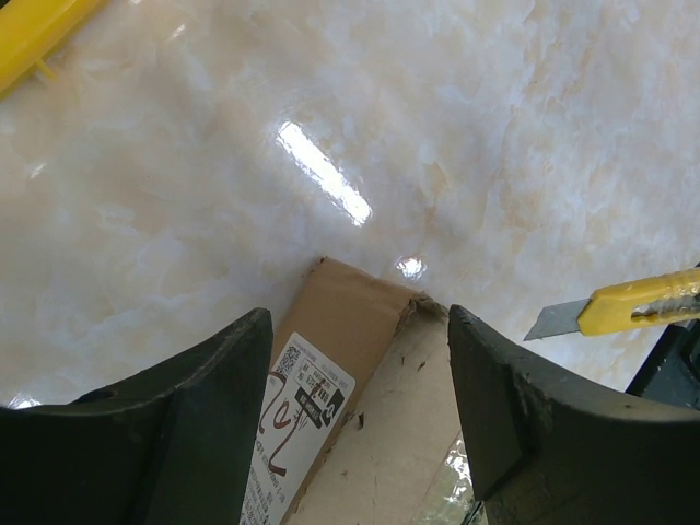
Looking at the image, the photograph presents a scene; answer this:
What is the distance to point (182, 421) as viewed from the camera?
0.077 m

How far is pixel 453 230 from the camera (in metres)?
0.281

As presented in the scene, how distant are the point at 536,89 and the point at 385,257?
164mm

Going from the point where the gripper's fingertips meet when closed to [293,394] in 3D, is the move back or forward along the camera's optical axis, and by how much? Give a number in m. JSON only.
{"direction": "forward", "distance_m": 0.035}

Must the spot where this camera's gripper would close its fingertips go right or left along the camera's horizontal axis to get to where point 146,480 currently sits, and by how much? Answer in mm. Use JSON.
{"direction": "left", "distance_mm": 33}

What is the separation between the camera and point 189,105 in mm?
207

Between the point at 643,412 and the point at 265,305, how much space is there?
197mm

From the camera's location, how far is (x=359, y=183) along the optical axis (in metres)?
0.249

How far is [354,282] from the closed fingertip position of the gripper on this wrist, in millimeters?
47

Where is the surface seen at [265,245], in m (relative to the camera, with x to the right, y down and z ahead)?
(-0.049, -0.010, 0.231)

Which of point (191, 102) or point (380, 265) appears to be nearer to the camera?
point (191, 102)

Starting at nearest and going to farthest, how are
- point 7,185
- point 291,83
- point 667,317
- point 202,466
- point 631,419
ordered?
point 631,419, point 202,466, point 667,317, point 7,185, point 291,83

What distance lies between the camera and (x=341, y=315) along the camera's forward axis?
0.187m

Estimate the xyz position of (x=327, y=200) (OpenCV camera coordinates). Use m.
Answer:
(-0.016, -0.035, 0.243)

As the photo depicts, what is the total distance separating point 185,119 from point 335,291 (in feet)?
0.364

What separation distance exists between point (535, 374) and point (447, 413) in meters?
0.087

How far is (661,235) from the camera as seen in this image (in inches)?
14.74

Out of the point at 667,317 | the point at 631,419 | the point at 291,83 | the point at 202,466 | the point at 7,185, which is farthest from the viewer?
the point at 291,83

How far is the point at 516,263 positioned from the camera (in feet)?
1.009

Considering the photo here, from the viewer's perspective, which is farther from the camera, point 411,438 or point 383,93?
point 383,93

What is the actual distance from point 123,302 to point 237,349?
0.412 feet

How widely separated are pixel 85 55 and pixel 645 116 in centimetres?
39.3

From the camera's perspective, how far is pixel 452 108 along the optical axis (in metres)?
0.270

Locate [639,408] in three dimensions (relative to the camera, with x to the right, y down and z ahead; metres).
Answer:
(0.043, 0.022, 0.064)

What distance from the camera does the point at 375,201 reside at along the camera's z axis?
0.837 ft

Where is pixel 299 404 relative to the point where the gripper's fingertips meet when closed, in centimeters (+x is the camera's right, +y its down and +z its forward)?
(-2.4, 3.9, 2.7)

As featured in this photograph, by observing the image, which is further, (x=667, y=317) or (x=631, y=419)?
(x=667, y=317)
